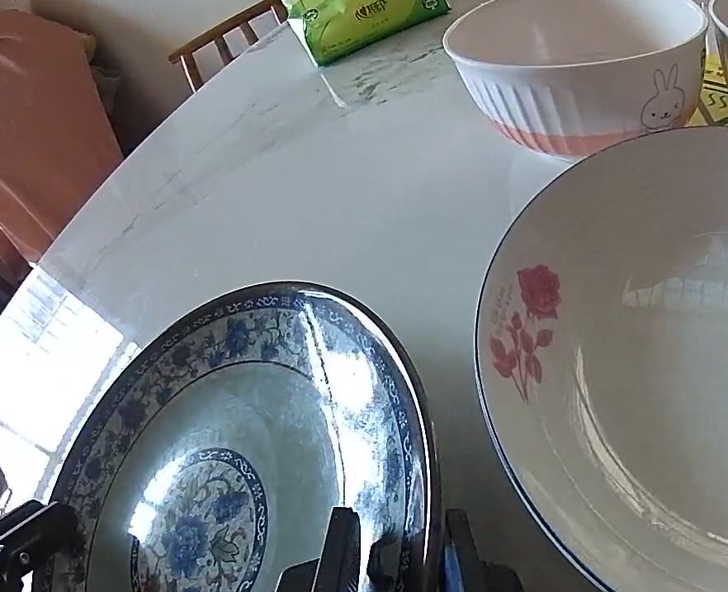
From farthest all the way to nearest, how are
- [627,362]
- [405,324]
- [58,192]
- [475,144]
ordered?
[58,192]
[475,144]
[405,324]
[627,362]

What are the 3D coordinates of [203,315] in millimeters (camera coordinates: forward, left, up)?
(199, 64, -6)

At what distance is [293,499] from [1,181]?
84.14 inches

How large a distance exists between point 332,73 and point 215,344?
0.289 meters

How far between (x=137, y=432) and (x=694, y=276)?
0.723 ft

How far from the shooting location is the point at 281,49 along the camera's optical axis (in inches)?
21.32

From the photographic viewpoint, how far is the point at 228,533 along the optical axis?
15.1 cm

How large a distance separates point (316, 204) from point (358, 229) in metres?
0.042

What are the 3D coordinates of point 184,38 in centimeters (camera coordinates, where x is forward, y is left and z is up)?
(163.7, 65.8, 97.9)

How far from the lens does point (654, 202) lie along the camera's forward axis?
14.1 cm

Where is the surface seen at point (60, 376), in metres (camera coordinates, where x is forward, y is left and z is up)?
(0.287, 0.198, -0.043)

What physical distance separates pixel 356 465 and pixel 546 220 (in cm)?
8.9

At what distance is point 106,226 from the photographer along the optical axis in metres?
0.415

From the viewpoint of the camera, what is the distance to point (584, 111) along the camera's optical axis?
0.148 metres

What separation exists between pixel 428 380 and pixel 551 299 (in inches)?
1.91

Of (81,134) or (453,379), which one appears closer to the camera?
(453,379)

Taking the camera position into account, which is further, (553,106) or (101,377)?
(101,377)

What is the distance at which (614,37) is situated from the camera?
19.5 cm

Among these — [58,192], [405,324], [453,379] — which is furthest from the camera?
[58,192]

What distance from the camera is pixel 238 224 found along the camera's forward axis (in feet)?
0.944

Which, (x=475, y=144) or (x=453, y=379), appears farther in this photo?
(x=475, y=144)

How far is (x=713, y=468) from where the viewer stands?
10.3 centimetres

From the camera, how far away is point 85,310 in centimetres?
32.6
